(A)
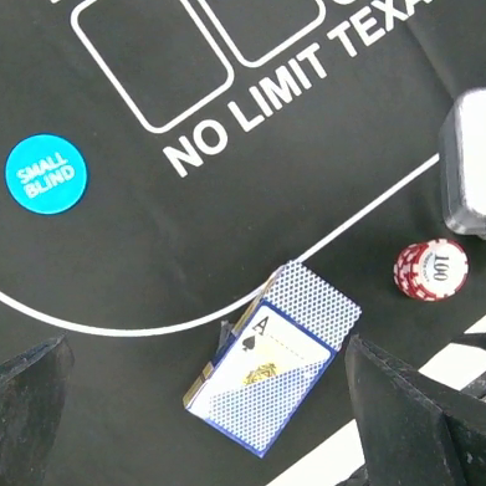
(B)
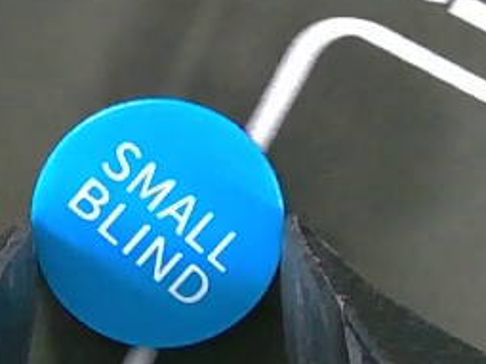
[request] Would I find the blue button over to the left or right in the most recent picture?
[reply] left
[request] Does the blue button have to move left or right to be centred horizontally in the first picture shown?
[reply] right
